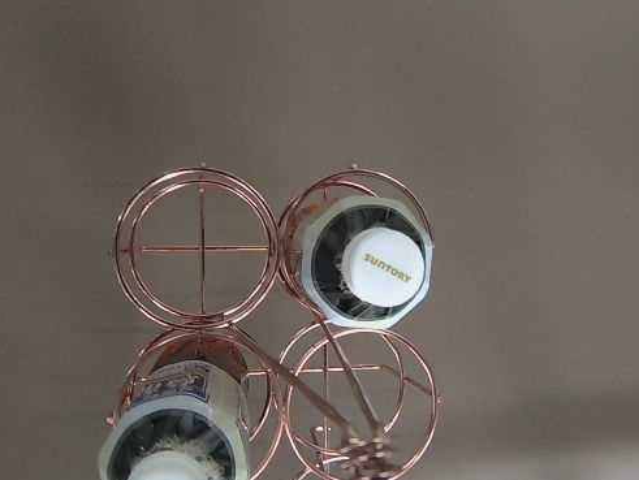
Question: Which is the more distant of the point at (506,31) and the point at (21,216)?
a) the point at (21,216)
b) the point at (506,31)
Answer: b) the point at (506,31)

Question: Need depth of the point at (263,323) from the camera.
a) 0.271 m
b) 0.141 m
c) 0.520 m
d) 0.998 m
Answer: c) 0.520 m

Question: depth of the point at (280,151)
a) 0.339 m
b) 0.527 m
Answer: b) 0.527 m

